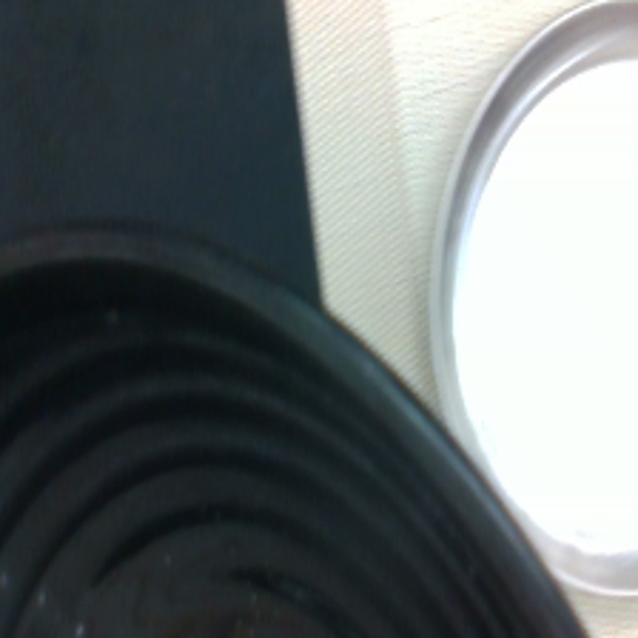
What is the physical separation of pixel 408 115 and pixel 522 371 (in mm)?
99

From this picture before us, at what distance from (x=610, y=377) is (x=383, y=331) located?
0.109 metres

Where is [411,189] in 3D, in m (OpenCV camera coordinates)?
(0.040, -0.042, 0.339)

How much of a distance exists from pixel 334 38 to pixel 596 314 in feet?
0.504

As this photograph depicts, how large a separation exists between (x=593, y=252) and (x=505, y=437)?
0.072 m

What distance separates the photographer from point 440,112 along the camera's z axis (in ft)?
1.113

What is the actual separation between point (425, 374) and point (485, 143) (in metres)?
0.079

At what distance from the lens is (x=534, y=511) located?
0.336 metres

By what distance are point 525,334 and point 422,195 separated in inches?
2.61

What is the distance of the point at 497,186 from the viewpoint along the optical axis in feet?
1.102

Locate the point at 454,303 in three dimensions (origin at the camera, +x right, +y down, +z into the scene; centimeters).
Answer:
(6.0, -0.5, 33.6)

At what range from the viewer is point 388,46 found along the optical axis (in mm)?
340

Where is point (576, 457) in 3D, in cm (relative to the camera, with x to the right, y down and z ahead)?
(11.8, 4.4, 33.6)

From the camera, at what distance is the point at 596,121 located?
1.098 feet

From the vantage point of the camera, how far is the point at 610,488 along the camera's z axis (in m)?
0.336

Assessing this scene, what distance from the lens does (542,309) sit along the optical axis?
13.24 inches

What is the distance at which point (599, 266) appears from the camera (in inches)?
13.22

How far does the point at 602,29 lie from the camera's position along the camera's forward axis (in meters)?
0.331
